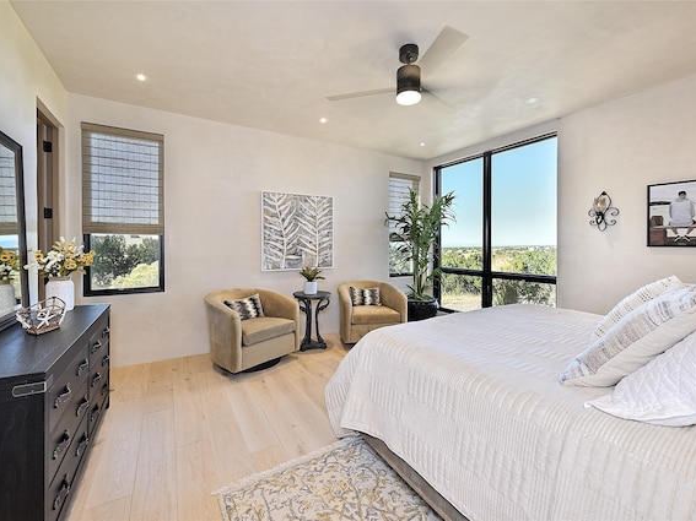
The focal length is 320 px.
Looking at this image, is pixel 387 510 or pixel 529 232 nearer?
pixel 387 510

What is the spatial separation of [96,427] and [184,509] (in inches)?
38.5

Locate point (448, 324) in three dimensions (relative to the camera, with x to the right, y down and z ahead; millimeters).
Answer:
(706, 446, 2209)

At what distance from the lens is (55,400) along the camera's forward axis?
1326mm

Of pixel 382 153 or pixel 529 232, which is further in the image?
pixel 382 153

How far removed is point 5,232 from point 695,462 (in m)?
3.05

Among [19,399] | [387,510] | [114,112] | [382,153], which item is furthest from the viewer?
[382,153]

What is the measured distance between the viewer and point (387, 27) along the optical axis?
209 centimetres

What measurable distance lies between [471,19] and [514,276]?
3158 millimetres

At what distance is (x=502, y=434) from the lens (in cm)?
118

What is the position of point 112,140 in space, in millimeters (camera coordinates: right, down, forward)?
(-2439, -1247, 3280)

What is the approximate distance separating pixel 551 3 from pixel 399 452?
2.71 m

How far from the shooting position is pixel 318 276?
4318mm

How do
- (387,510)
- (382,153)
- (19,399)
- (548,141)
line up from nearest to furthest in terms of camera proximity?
1. (19,399)
2. (387,510)
3. (548,141)
4. (382,153)

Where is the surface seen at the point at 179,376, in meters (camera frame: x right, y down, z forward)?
(-1.67, 1.16, 3.14)

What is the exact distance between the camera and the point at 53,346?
57.7 inches

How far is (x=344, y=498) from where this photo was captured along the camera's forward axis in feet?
5.40

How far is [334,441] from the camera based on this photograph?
2.12 m

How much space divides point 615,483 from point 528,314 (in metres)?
1.80

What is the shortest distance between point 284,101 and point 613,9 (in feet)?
8.48

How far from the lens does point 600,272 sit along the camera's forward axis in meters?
3.31

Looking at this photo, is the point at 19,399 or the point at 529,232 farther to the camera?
the point at 529,232

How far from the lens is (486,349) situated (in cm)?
169
